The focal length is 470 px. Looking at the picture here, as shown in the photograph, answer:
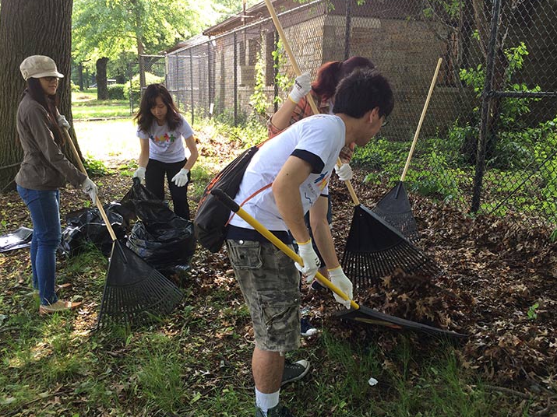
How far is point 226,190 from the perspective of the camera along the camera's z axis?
79.0 inches

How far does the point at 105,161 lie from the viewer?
901 cm

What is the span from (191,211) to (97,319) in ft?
8.74

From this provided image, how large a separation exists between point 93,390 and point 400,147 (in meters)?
6.60

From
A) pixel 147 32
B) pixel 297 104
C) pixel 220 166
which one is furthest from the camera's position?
pixel 147 32

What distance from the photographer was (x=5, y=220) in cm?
540

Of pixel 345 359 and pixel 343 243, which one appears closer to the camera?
pixel 345 359

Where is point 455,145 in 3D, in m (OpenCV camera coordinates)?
(2.72, -0.98, 7.21)

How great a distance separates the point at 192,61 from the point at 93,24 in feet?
48.0

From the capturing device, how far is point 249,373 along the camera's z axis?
106 inches

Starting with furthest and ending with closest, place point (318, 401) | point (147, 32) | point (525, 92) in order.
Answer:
point (147, 32) → point (525, 92) → point (318, 401)

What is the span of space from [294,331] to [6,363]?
75.1 inches

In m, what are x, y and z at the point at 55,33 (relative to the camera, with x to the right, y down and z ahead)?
(-2.98, -2.35, 6.18)

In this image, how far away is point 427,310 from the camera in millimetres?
2620

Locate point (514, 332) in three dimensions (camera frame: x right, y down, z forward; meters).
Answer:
(1.37, 0.72, 2.71)

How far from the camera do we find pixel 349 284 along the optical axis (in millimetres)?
2494

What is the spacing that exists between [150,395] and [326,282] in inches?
44.8

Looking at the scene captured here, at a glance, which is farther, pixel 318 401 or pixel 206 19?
pixel 206 19

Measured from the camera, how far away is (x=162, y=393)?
8.10 feet

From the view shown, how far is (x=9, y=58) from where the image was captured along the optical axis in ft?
19.9

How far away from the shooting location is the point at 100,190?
264 inches

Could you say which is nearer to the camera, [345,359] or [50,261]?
[345,359]

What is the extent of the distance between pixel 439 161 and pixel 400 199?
2.24 metres
